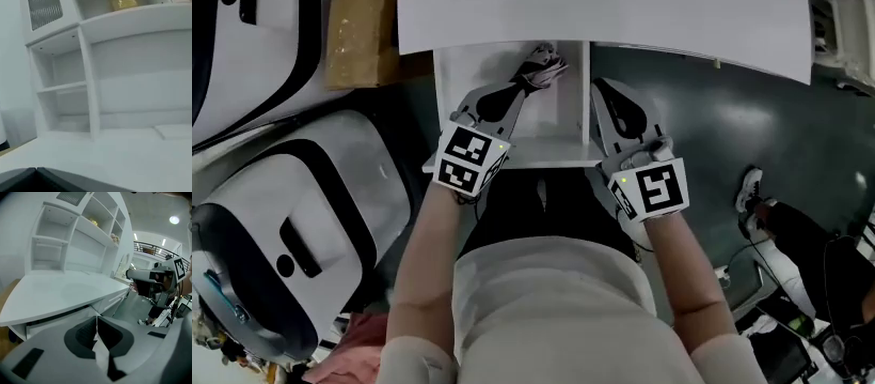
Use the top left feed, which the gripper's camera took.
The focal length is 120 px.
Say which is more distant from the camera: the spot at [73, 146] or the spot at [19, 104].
The spot at [19, 104].
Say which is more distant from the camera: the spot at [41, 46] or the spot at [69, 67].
The spot at [69, 67].
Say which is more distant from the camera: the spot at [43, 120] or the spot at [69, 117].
The spot at [69, 117].
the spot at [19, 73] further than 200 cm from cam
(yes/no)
No.
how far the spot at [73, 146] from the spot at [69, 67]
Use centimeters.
49.2 cm.
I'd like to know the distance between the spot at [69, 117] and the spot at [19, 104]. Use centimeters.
46.4 cm.
